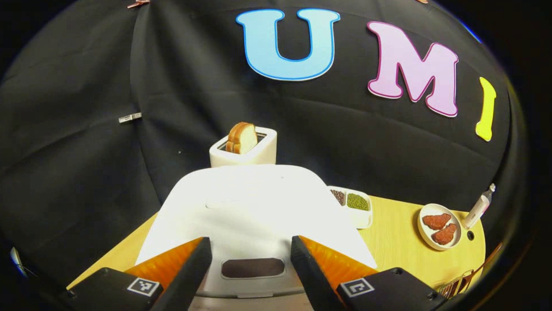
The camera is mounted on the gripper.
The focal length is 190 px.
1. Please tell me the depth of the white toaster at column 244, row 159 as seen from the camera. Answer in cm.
40.9 cm
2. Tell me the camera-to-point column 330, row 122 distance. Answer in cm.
53.3 cm
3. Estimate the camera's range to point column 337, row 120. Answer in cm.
52.4 cm
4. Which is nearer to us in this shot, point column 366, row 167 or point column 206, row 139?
point column 366, row 167
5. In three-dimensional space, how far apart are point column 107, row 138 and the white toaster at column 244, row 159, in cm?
61.7 cm
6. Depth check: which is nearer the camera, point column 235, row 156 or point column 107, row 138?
point column 235, row 156
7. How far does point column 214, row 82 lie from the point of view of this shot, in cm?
54.6 cm
